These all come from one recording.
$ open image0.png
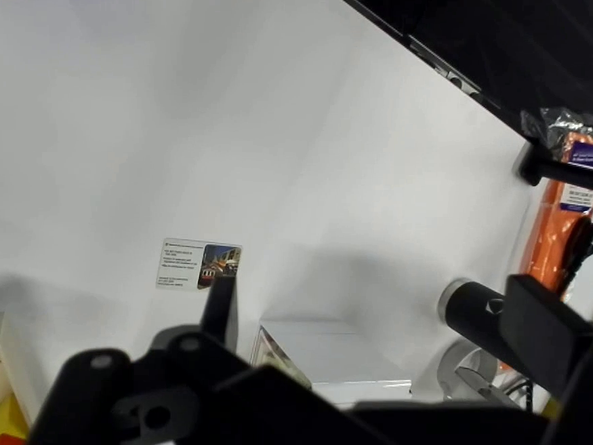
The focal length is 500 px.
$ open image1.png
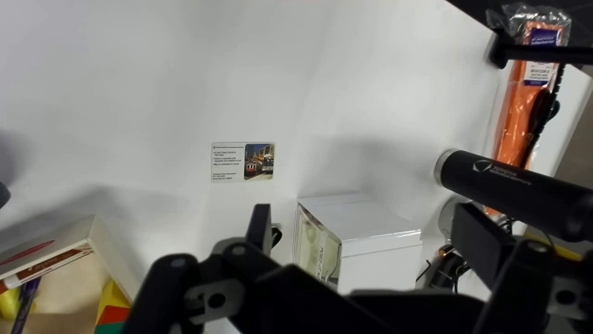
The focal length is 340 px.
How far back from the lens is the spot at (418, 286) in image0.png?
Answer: 64.8 centimetres
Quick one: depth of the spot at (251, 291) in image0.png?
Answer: 54.3 centimetres
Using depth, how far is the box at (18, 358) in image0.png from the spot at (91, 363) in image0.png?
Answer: 41.8 centimetres
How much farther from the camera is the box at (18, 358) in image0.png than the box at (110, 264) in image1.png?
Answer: 7.0 centimetres
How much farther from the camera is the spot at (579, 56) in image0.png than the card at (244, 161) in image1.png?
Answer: 121.6 centimetres
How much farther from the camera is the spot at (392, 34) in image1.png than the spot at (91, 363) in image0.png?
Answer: 36.9 centimetres
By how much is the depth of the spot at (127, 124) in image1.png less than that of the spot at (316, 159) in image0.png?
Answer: 15.2 centimetres
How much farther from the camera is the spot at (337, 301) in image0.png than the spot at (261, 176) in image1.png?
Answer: 13.7 centimetres
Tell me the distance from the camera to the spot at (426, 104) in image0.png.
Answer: 57.0 centimetres
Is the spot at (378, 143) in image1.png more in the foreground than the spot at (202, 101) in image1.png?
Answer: No
